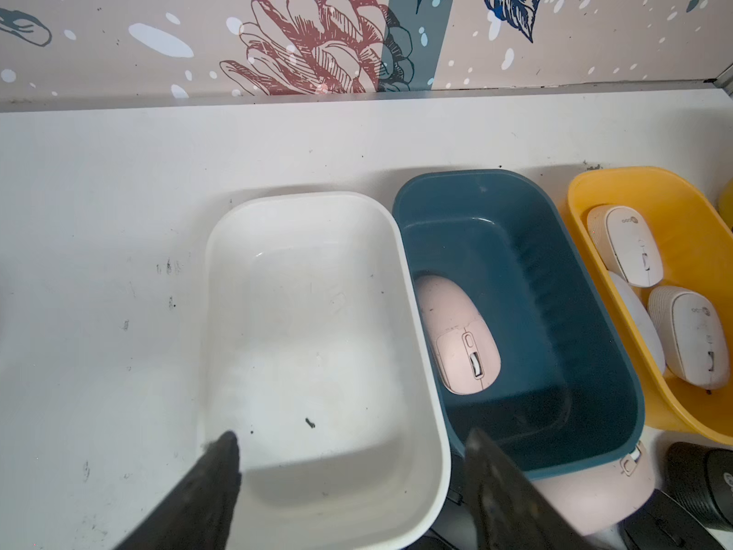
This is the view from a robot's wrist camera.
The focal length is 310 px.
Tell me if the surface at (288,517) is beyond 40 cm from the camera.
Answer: No.
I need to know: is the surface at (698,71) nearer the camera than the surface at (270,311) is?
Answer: No.
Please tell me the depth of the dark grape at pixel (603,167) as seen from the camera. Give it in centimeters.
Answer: Not found.
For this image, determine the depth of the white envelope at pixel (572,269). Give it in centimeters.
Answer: White envelope not found.
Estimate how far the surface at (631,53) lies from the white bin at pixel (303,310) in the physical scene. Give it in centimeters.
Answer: 65.1
